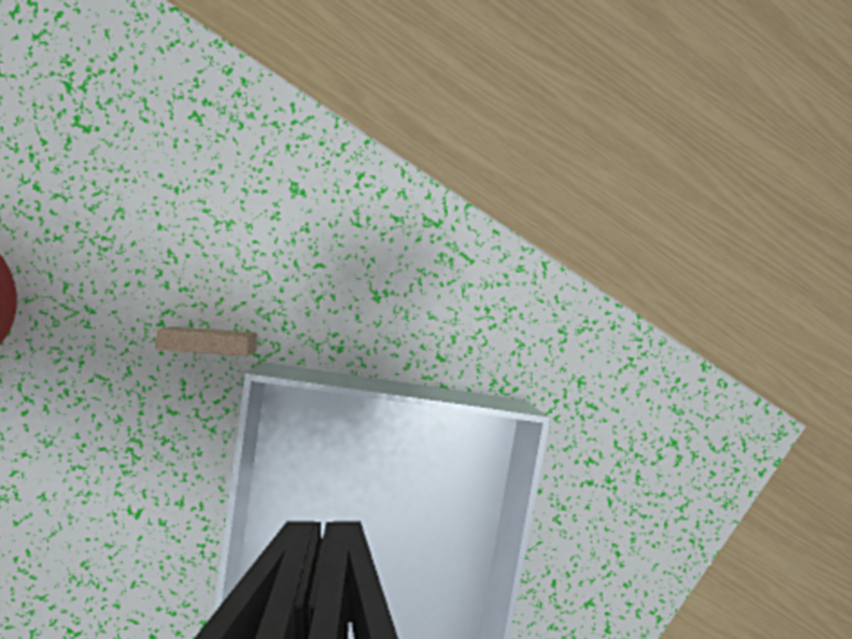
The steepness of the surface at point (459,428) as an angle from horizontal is 0 degrees.
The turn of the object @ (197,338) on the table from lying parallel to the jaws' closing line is 4 degrees.
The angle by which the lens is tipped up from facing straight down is 7 degrees.
